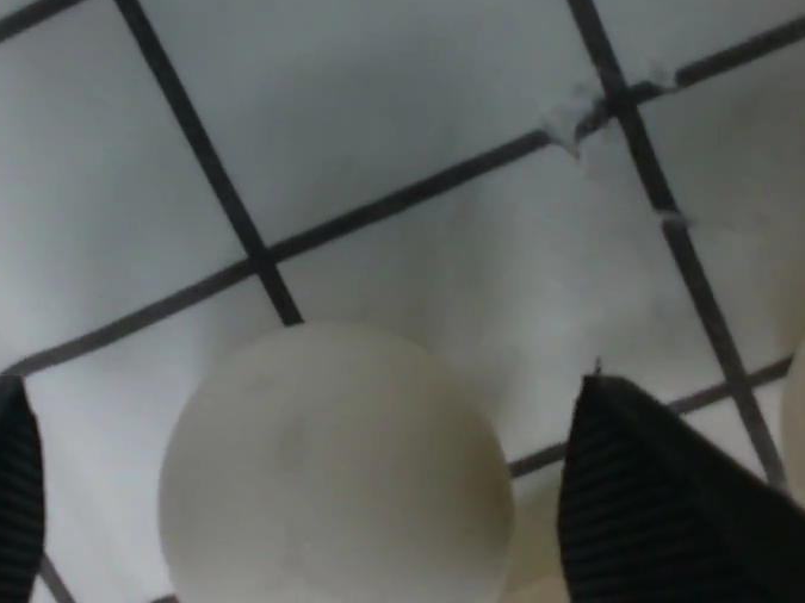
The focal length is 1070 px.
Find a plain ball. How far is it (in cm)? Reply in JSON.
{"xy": [335, 488], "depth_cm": 10.5}
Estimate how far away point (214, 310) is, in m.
0.14
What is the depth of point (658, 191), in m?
0.13
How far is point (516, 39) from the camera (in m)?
0.12
